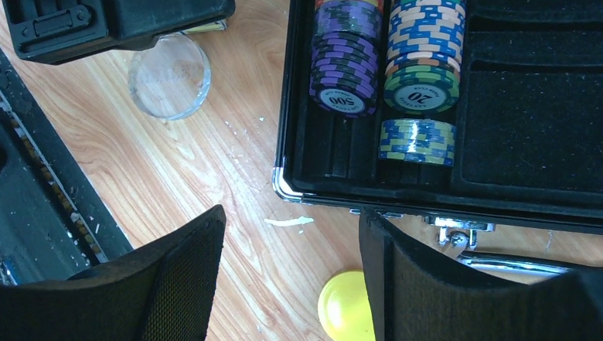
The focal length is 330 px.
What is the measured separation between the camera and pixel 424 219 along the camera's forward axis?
178 millimetres

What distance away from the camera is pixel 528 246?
0.194m

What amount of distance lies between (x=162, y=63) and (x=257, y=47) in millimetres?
72

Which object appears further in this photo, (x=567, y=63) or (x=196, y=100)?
(x=196, y=100)

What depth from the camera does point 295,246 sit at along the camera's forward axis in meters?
0.225

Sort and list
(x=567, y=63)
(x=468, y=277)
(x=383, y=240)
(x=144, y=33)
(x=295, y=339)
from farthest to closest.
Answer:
(x=295, y=339) > (x=567, y=63) > (x=144, y=33) > (x=383, y=240) > (x=468, y=277)

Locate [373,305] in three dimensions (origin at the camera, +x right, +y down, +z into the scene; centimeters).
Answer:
(2.6, 4.8, 11.9)

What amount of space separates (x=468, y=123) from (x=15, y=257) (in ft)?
1.176

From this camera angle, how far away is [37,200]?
27.3 centimetres

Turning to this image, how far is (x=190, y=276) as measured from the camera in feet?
0.342

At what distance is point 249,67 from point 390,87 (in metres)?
0.106

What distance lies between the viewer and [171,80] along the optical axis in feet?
0.797

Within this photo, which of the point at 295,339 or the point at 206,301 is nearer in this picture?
the point at 206,301

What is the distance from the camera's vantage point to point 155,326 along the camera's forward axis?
8.1 cm

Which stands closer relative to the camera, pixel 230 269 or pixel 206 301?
pixel 206 301

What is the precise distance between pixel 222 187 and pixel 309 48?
0.369ft

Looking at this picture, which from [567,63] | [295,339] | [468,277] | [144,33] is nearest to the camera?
[468,277]

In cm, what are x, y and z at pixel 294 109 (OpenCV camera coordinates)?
(-0.4, -3.6, 19.6)

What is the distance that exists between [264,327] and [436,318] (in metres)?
0.192

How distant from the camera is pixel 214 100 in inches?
9.50

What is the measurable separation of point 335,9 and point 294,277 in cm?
16.7

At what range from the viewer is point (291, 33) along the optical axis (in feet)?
0.629

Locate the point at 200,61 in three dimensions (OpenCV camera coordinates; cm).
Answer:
(-7.2, -7.8, 23.7)
